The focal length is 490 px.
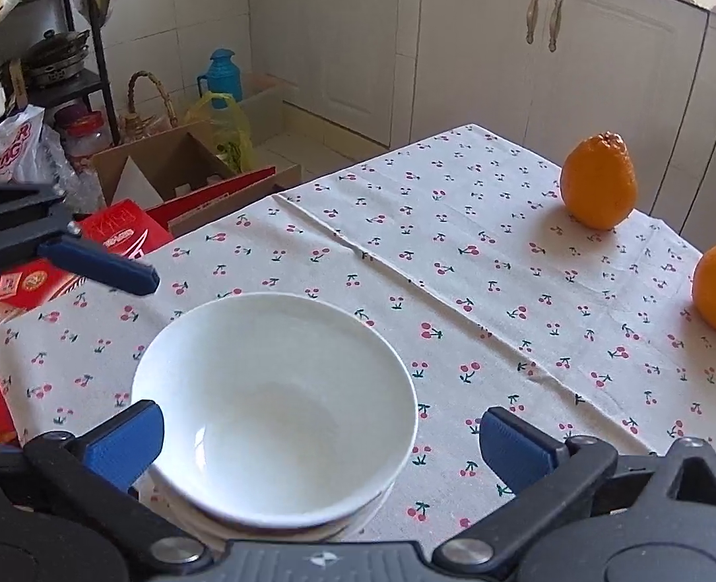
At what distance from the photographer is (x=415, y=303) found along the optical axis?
36.4 cm

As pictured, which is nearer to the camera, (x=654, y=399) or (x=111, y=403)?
(x=111, y=403)

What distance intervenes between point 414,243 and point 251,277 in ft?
0.455

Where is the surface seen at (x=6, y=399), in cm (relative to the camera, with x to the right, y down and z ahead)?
(-24.1, 7.5, 27.1)

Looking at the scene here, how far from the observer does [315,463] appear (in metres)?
0.180

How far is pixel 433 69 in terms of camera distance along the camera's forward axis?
1271 millimetres

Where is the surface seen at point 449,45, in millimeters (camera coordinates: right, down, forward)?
(254, -659, 1196)

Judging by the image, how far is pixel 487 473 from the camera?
10.32 inches

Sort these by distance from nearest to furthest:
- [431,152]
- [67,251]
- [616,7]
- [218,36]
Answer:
1. [67,251]
2. [431,152]
3. [616,7]
4. [218,36]

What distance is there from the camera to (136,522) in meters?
0.060

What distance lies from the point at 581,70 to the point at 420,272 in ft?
2.902

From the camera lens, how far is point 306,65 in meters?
1.654

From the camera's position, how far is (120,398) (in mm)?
281

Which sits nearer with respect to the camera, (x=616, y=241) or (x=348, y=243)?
(x=348, y=243)

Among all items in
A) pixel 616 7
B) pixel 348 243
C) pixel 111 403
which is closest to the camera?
pixel 111 403

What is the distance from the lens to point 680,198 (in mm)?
920

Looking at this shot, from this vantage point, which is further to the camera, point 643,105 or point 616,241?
point 643,105

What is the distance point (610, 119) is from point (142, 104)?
5.081 ft

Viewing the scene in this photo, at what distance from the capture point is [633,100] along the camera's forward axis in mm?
904

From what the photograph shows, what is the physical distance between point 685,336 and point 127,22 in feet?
5.920

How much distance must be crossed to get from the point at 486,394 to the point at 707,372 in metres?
0.204

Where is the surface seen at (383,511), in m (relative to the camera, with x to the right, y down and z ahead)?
(0.015, 0.116, 0.242)

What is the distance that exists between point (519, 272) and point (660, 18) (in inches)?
32.24
